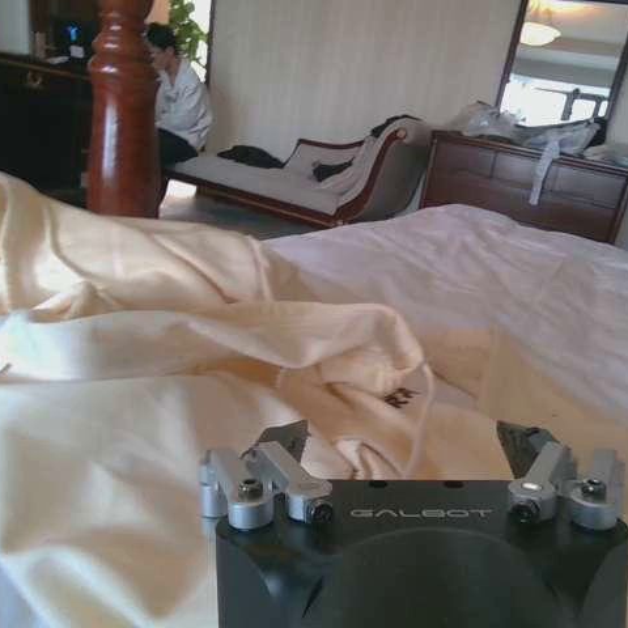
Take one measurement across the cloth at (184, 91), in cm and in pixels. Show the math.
Real size ≈ 51.0 cm
Endpoints: (184, 59), (184, 138)
Apparent size = 138 - 59 = 79 px
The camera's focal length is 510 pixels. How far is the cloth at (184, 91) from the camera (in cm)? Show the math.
Depth = focal length × real size / apparent size = 510 × 51.0 / 79 = 329.2 cm
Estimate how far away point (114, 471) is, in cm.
23.8
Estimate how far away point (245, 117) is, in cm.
408.7
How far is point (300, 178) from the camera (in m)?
3.549
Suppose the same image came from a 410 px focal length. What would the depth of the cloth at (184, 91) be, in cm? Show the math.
Depth = focal length × real size / apparent size = 410 × 51.0 / 79 = 264.7 cm
